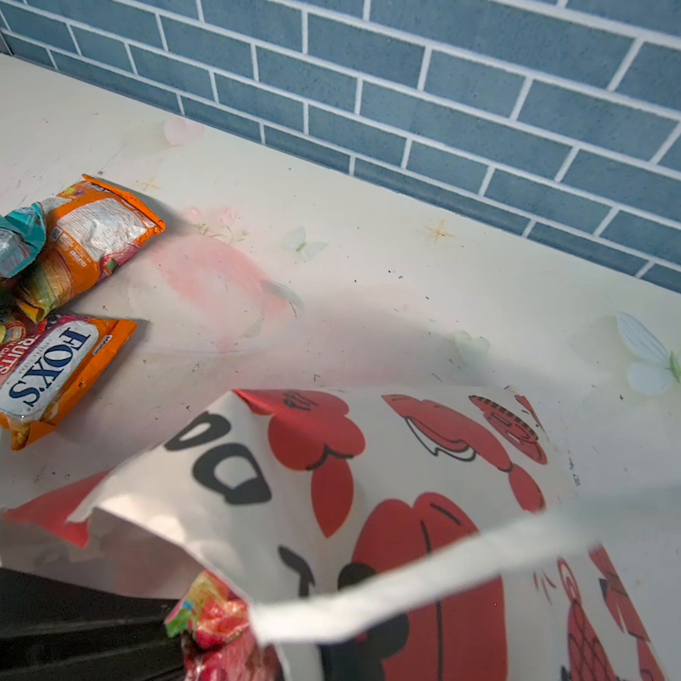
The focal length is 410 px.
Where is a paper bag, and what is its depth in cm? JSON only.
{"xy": [254, 485], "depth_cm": 9.1}
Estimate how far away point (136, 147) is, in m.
0.498
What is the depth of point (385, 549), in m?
0.109
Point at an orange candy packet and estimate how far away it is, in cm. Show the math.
Pixel: (99, 223)
Opposite edges: (23, 274), (135, 196)
Apparent size = √((135 - 23)² + (274 - 196)²) = 136 px
Actual size ≈ 12.9 cm
Distance from the camera = focal length · actual size / apparent size = 410 · 12.9 / 136 = 38.9 cm
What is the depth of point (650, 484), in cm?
33.6
